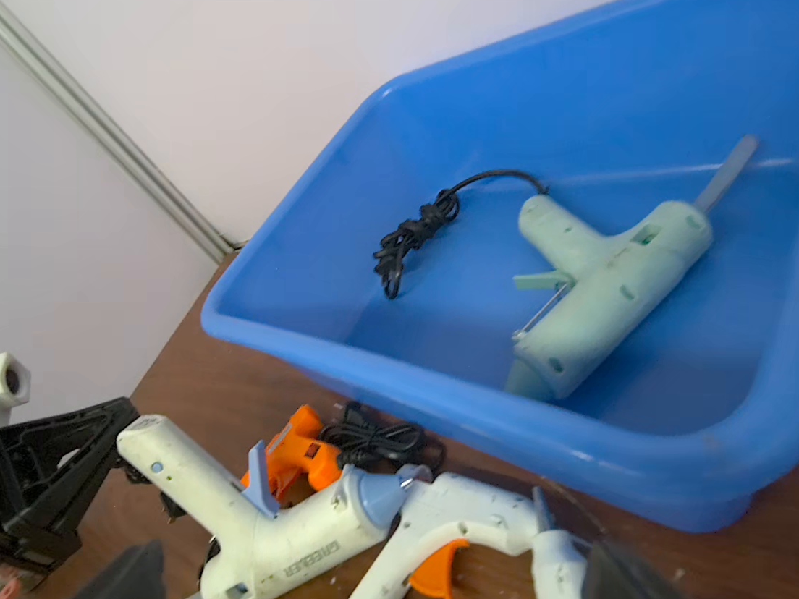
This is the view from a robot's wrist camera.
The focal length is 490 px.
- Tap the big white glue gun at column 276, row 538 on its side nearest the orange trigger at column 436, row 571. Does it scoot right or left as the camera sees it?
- Left
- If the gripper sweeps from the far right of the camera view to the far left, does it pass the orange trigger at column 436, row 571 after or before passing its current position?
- Before
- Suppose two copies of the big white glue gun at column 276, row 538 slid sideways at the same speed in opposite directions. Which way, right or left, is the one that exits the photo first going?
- Left
